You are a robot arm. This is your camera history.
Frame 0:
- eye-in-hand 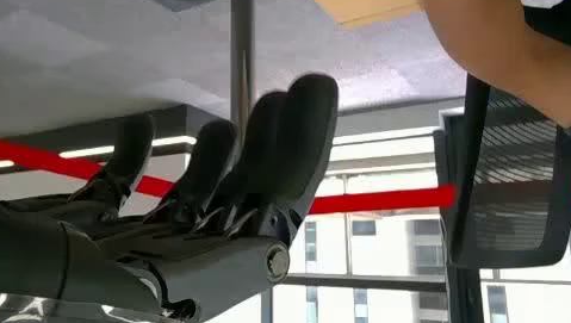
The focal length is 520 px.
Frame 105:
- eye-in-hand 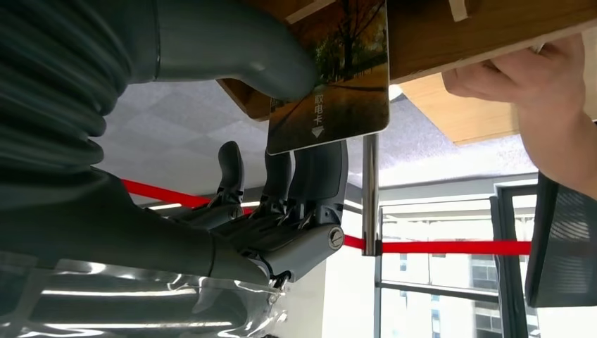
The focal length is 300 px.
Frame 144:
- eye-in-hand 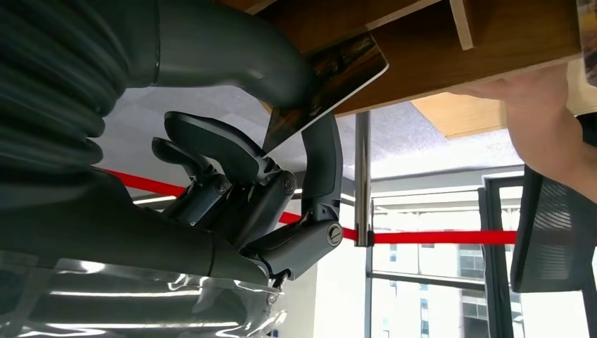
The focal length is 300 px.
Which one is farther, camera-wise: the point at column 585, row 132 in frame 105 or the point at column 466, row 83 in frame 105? the point at column 585, row 132 in frame 105
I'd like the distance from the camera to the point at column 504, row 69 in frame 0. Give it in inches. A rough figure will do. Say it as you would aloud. seventeen inches
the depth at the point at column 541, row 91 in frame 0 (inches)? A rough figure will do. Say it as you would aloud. eighteen inches
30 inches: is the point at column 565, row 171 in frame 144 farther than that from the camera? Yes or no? no
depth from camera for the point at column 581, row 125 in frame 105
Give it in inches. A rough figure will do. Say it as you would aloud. eleven inches
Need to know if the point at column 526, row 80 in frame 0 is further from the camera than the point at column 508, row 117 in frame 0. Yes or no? no
